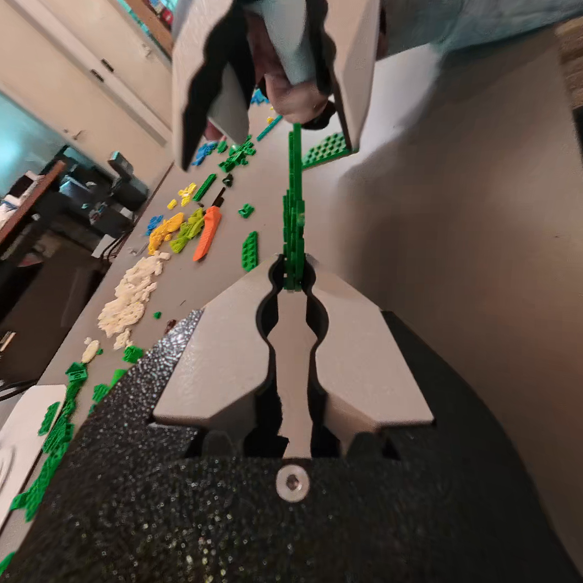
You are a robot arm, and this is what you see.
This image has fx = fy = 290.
Weighing the spot at (490, 240) against the spot at (299, 113) for camera distance, the nearer is the spot at (490, 240).
Measured from the camera, the spot at (540, 202) is 13.3 centimeters away.
Comparing the spot at (559, 244) with the spot at (144, 109), the object at greater depth is the spot at (144, 109).
The camera's distance to the spot at (573, 499) comes out to 8.7 centimeters.
A straight line from the spot at (490, 240) to the spot at (299, 113) would be 16.0 centimeters long.
The picture puts the spot at (300, 387) at a depth of 16.0 centimeters.
